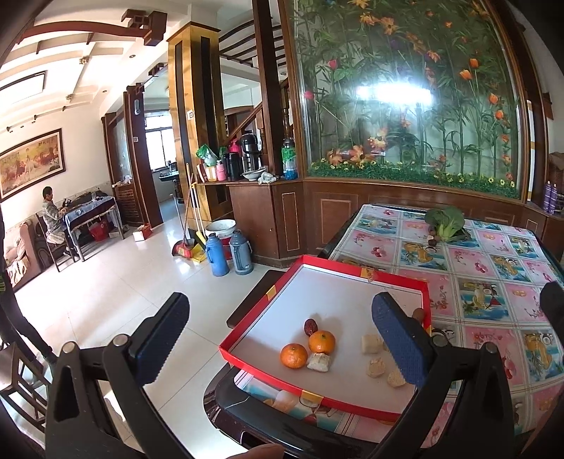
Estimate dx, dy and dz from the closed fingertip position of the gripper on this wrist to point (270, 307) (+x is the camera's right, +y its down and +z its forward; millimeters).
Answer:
(-15, 84, 204)

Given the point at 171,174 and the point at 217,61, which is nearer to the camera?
the point at 217,61

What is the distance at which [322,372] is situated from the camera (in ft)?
0.725

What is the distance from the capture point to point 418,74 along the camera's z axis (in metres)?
0.888

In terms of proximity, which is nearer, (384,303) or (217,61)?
(384,303)

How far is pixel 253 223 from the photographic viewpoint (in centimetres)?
171.4

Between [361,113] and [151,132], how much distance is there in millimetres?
4745

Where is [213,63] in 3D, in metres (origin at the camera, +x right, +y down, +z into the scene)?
(-0.675, -1.727, 1.646)

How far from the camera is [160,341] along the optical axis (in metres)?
0.069

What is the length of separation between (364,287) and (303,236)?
1340 millimetres

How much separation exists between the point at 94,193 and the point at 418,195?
179.63 inches

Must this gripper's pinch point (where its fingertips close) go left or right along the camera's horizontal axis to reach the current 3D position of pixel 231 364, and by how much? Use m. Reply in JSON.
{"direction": "left", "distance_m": 0.067}

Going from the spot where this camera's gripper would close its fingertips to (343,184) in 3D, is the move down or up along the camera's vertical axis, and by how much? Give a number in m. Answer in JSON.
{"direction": "up", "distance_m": 0.355}

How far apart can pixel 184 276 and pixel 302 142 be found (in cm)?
147.1

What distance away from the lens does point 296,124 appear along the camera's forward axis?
139.5 cm

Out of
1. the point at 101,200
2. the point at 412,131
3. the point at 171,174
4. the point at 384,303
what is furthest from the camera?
the point at 171,174

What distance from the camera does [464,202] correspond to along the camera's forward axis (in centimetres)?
99.7

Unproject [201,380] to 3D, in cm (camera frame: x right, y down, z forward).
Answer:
(-39.5, 75.0, 86.1)

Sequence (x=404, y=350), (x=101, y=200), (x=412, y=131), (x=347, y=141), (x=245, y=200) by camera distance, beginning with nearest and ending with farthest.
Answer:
(x=404, y=350) → (x=412, y=131) → (x=347, y=141) → (x=245, y=200) → (x=101, y=200)

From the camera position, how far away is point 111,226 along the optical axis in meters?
2.980

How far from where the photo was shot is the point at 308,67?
1217 millimetres

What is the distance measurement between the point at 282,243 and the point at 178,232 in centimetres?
179.8

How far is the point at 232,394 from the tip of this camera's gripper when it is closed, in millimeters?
180

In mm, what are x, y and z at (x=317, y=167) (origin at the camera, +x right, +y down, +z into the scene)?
(275, -472, 1508)

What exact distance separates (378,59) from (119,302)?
106.10 inches

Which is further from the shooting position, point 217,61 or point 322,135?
point 217,61

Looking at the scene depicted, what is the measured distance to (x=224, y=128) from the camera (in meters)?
1.991
